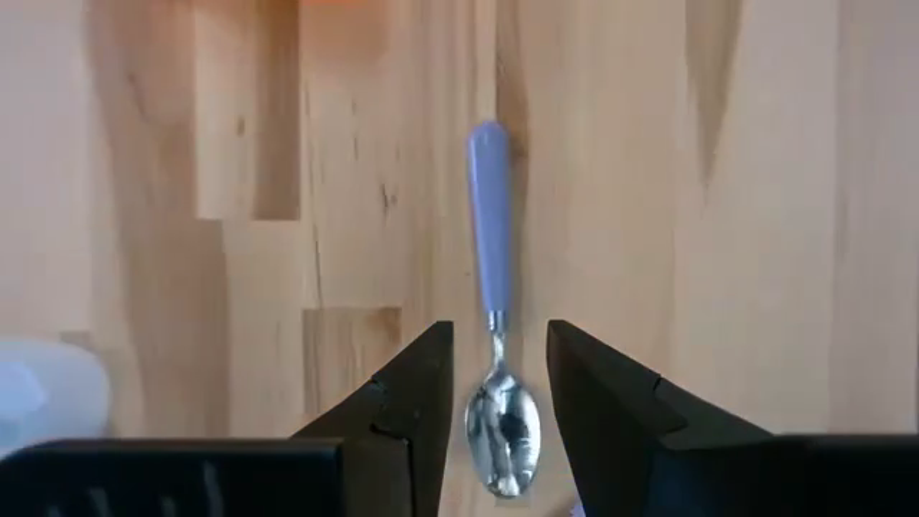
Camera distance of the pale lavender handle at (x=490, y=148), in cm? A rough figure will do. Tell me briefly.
The pale lavender handle at (x=490, y=148) has a depth from the camera of 21 centimetres.
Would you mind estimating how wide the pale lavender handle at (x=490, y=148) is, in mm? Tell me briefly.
In reality, the pale lavender handle at (x=490, y=148) is 17 millimetres wide.
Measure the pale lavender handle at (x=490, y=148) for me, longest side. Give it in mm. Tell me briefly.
Along its longest axis, the pale lavender handle at (x=490, y=148) measures 87 millimetres.
